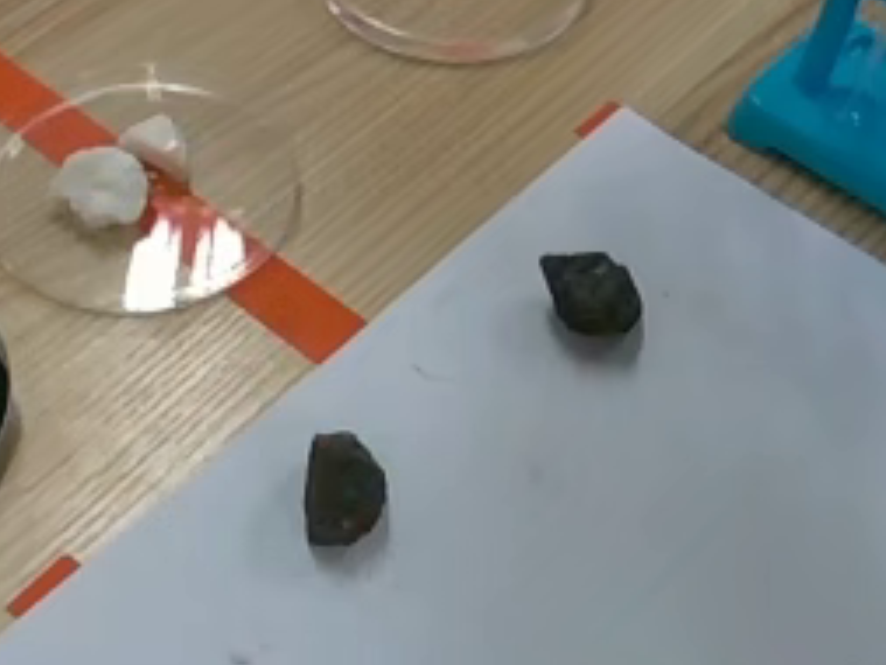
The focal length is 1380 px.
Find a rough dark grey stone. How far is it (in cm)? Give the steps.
Location: (344, 484)
Edges: (346, 432), (346, 544)
Apparent size = 544 - 432 = 112 px
Actual size ≈ 2.7 cm
Depth = focal length * actual size / apparent size = 1380 * 2.7 / 112 = 33.3 cm
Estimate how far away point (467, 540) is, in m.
0.34
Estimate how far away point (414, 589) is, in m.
0.33
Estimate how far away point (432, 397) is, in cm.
36.1
